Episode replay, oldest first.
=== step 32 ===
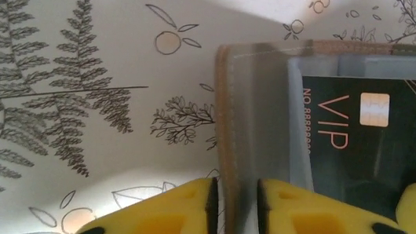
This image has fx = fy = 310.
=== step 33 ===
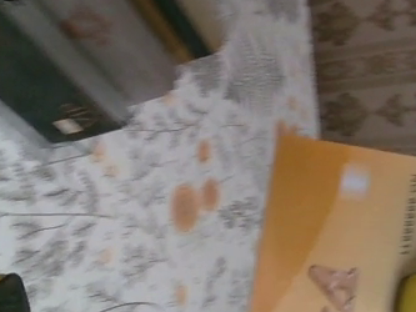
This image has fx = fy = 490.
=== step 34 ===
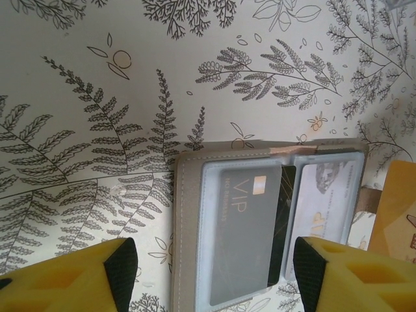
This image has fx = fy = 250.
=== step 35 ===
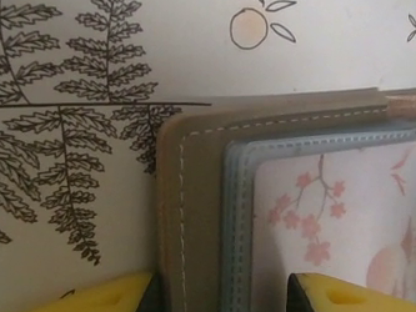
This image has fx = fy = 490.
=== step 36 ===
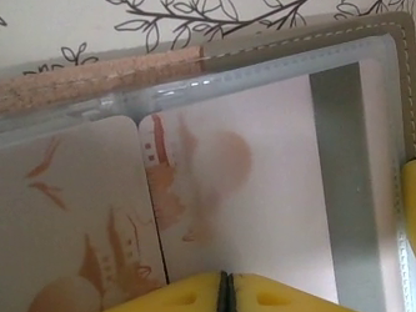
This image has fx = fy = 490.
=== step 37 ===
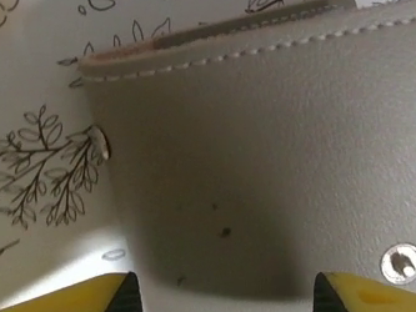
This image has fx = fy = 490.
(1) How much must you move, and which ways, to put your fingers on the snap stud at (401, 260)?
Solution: You'd move 36 millimetres right, 2 millimetres up and 8 millimetres forward.
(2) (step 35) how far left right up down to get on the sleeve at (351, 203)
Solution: The move is 26 millimetres right and 11 millimetres up.
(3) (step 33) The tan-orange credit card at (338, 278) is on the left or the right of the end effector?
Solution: right
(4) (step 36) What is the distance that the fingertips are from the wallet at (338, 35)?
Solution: I estimate 60 millimetres.
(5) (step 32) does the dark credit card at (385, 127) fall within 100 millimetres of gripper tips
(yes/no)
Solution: yes
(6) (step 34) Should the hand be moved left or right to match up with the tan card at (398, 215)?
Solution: Easy: right.
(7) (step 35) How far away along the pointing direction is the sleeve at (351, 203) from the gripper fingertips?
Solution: 15 millimetres forward.
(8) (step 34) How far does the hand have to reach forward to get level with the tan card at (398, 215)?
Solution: About 70 millimetres along the axis.
